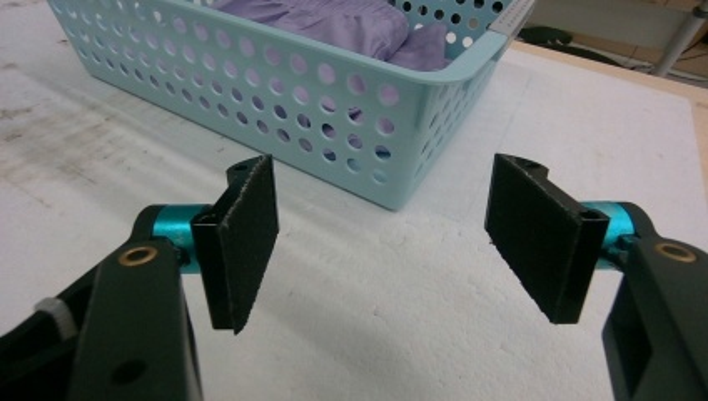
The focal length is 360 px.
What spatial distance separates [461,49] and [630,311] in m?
0.287

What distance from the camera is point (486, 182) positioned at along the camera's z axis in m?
0.216

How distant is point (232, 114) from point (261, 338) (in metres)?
0.128

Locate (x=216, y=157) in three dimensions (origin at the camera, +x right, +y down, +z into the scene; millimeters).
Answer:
(-82, -25, 217)

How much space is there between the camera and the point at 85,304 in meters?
0.068

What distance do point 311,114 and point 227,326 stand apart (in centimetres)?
12.0

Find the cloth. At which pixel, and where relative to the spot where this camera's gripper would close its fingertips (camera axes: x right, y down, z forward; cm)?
(333, 20), offset (-2.5, -15.0, 17.7)

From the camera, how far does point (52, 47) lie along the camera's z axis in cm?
30.6

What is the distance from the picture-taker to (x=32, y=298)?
14.9 centimetres

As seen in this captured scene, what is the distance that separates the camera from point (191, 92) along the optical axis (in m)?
0.218

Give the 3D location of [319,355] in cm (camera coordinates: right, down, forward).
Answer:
(-1.3, 6.0, 14.1)

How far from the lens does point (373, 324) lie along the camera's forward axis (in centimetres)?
15.0

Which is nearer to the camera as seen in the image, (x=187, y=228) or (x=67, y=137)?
(x=187, y=228)

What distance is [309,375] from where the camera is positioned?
0.135 m

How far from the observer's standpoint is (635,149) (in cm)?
25.2

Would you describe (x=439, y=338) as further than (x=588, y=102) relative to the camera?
No

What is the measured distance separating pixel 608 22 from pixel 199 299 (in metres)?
1.827

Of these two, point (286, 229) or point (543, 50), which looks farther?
point (543, 50)
